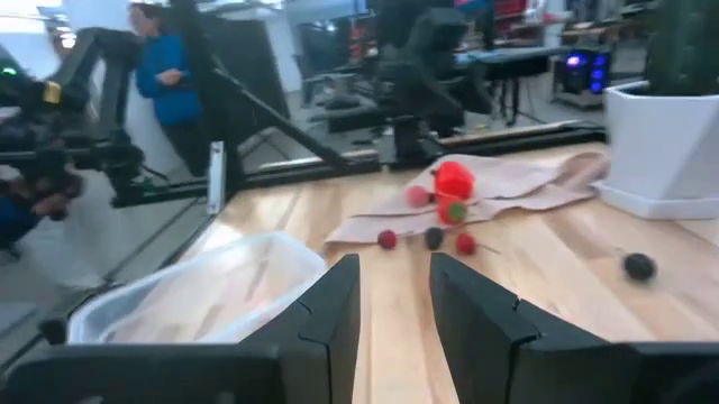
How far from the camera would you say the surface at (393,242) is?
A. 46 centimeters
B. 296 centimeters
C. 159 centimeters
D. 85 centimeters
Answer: A
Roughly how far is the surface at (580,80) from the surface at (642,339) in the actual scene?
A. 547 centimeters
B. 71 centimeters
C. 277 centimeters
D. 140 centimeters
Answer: A
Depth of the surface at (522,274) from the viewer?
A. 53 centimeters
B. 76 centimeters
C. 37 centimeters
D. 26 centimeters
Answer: C
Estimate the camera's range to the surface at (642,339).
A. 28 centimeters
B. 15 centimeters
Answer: A
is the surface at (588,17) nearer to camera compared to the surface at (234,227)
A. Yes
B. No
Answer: B
